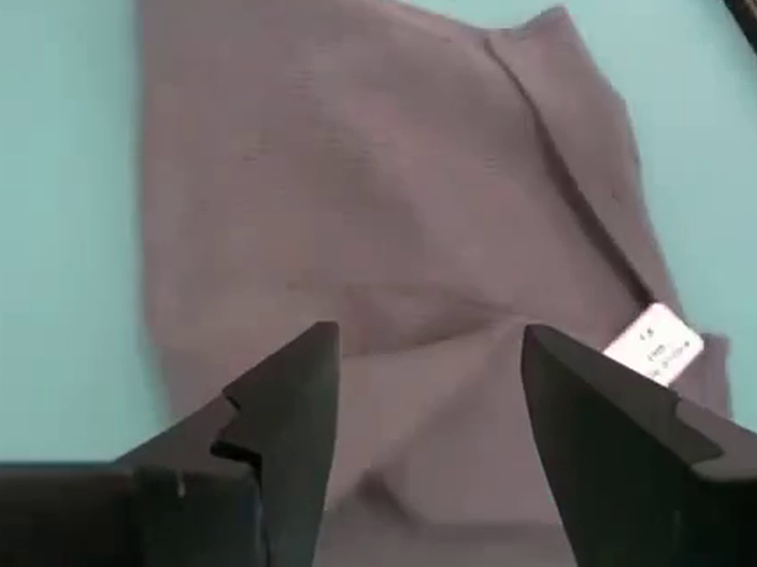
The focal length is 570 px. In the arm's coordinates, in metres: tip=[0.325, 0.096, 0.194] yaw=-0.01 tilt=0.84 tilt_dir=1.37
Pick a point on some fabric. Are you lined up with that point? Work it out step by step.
Fabric: pixel (392, 192)
Going straight down, the gripper lands at: (311, 458)
Gap right in the picture ≈ 0.040 m
Gap up in the picture ≈ 0.151 m
Picture right, in the arm's axes = (cos(yaw), sin(yaw)) = (cos(-0.01), sin(-0.01)) = (1.000, -0.010)
Picture up, in the arm's axes = (-sin(yaw), cos(yaw)) = (0.010, 1.000)
Move = gap right · picture right + gap up · picture up = 0.040 · (1.000, -0.010) + 0.151 · (0.010, 1.000) = (0.042, 0.151) m
Goal = tip + move = (0.325, 0.096) + (0.042, 0.151) = (0.367, 0.247) m
Distance to move = √(0.042² + 0.151²) = 0.157 m
Lined up (within 0.02 m)? 0.157 ≥ 0.02, so no
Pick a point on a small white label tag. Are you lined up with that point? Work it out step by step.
Small white label tag: pixel (656, 346)
Going straight down, the gripper lands at: (311, 458)
Gap right in the picture ≈ 0.202 m
Gap up in the picture ≈ 0.067 m
Picture right, in the arm's axes = (cos(yaw), sin(yaw)) = (cos(-0.01), sin(-0.01)) = (1.000, -0.010)
Picture up, in the arm's axes = (-sin(yaw), cos(yaw)) = (0.010, 1.000)
Move = gap right · picture right + gap up · picture up = 0.202 · (1.000, -0.010) + 0.067 · (0.010, 1.000) = (0.203, 0.065) m
Goal = tip + move = (0.325, 0.096) + (0.203, 0.065) = (0.528, 0.161) m
Distance to move = √(0.203² + 0.065²) = 0.213 m
Lined up (within 0.02 m)? 0.213 ≥ 0.02, so no
